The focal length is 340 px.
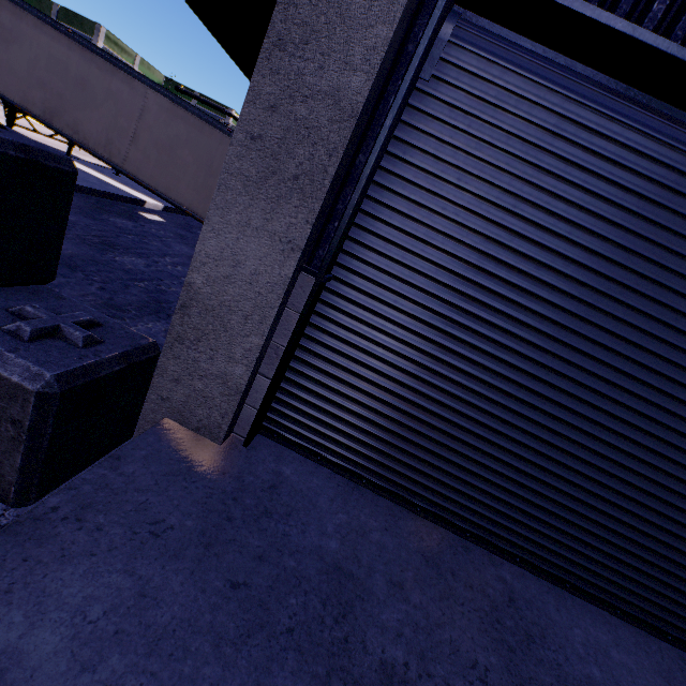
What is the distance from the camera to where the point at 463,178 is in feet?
7.78

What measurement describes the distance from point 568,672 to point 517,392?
1.83m

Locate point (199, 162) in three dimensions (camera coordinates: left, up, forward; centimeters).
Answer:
(434, 548, 1040)

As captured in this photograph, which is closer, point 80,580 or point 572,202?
point 80,580

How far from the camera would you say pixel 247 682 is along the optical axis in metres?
1.49

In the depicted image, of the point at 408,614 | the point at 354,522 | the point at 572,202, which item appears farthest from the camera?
the point at 354,522

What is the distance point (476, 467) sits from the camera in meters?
2.85

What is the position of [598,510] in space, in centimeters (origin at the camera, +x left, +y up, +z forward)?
(-207, -136, 278)

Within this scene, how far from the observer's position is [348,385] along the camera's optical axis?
2844mm

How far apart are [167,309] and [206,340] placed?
564 centimetres

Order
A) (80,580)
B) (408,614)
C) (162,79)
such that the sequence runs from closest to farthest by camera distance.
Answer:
1. (80,580)
2. (408,614)
3. (162,79)

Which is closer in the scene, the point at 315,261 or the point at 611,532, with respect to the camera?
the point at 315,261

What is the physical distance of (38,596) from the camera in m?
1.44

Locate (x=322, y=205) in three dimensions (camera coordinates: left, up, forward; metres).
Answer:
(0.13, 0.88, 2.20)

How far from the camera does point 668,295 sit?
7.72 ft

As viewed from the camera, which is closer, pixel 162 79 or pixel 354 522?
pixel 354 522

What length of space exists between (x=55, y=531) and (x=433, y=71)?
3.41 m

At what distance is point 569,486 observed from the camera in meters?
2.77

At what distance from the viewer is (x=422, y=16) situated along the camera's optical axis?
80.3 inches

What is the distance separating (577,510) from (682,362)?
1378 millimetres

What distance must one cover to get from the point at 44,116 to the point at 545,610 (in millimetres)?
16425

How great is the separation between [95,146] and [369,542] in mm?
13753

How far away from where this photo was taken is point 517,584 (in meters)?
2.79
